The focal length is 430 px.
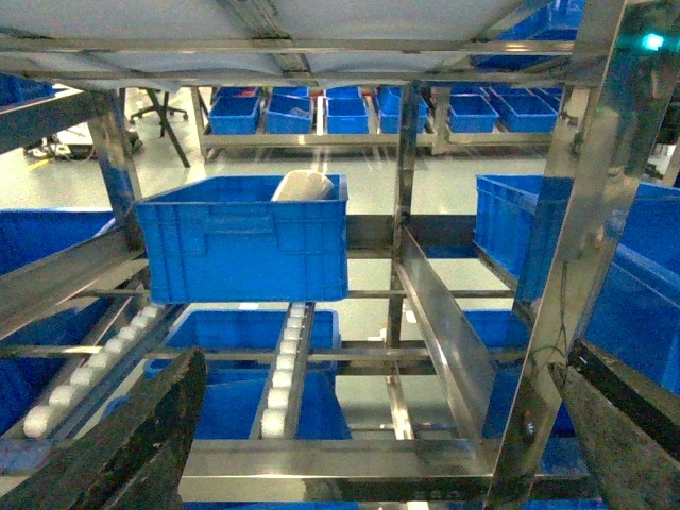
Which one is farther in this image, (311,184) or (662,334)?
(311,184)

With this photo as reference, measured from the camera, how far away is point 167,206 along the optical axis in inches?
24.42

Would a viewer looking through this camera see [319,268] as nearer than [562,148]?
No

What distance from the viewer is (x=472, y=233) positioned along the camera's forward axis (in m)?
1.049

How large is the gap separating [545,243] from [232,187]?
86.7cm

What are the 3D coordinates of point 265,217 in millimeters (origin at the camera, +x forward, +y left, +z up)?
(625, 125, 71)

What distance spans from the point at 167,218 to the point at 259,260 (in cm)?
14.7

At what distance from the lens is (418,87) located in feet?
2.891

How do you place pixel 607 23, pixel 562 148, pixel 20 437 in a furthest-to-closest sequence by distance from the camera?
pixel 20 437
pixel 562 148
pixel 607 23

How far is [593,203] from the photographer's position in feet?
0.797

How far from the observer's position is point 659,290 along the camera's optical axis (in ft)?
1.095

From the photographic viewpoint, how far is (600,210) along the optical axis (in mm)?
245

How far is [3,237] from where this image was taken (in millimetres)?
1123

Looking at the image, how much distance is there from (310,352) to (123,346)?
0.824ft

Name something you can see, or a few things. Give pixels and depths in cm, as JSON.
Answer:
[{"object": "blue crate", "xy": [243, 236], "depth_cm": 63.8}]

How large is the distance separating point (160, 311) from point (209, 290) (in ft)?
0.304

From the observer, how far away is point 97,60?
52.9 cm

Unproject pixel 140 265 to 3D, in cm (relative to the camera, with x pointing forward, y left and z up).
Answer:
(101.3, 49.8, 0.1)
